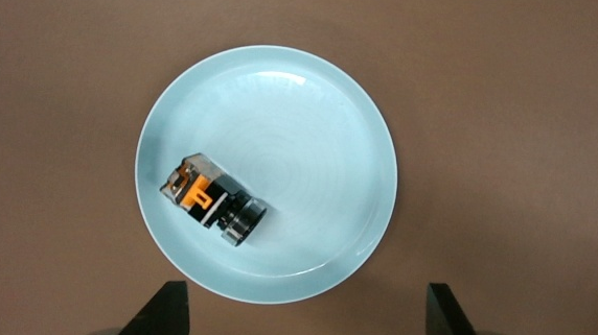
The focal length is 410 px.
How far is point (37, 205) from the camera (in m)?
0.309
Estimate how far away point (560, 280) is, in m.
0.311
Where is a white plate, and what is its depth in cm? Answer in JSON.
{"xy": [277, 115], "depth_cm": 29.7}
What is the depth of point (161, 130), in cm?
29.3
